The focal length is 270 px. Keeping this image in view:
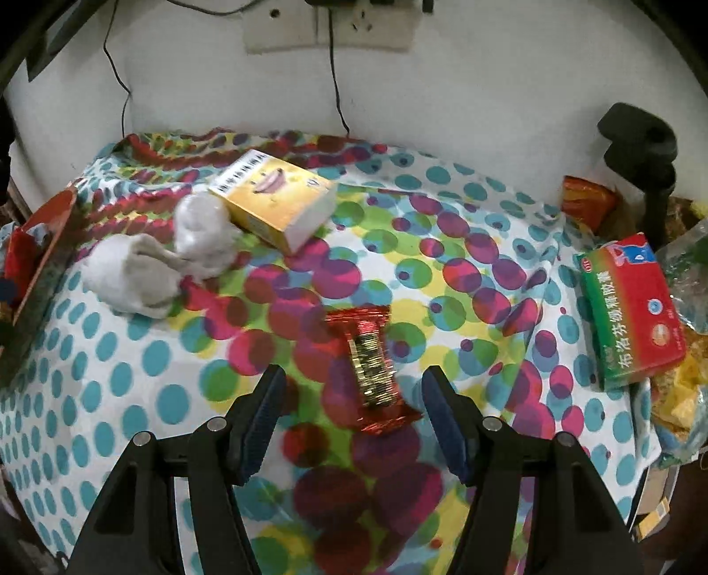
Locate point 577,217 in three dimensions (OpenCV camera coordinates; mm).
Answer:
(255, -95, 222)

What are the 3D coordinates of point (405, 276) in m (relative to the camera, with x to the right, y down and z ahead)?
(0.033, -0.015, 0.172)

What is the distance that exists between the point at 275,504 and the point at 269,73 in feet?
1.181

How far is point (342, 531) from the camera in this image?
0.092 m

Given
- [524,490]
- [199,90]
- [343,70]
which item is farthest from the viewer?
[199,90]

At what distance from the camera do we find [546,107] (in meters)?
0.154

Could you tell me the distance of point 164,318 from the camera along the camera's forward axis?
0.149 m

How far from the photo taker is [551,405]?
0.410 feet

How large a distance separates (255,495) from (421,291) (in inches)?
5.88

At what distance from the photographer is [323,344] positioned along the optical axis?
0.478ft

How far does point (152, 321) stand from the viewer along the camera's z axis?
148mm

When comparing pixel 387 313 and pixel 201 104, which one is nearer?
pixel 387 313

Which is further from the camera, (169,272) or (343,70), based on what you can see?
(343,70)

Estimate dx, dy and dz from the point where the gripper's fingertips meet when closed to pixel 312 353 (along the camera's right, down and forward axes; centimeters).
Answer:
(-2.3, -0.8, 1.4)

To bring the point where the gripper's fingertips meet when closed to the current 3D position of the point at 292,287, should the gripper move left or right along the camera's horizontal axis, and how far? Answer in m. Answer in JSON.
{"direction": "left", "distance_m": 0.039}

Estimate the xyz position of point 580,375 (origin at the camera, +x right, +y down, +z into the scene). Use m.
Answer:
(0.156, 0.052, 0.133)

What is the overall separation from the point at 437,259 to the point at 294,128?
0.227 metres

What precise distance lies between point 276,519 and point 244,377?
7.7 centimetres

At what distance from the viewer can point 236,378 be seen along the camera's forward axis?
133mm

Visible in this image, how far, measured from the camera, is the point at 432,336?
0.150 meters

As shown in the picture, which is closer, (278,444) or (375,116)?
(278,444)

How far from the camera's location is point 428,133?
227 millimetres

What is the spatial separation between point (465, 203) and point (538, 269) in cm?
9.1

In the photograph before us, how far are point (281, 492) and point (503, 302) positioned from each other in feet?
0.565

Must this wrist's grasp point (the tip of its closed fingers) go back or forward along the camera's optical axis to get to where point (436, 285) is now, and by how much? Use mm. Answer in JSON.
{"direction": "forward", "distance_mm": 39}

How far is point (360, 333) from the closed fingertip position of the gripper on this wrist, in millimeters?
21

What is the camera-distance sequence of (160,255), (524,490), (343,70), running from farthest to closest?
(343,70) > (160,255) > (524,490)
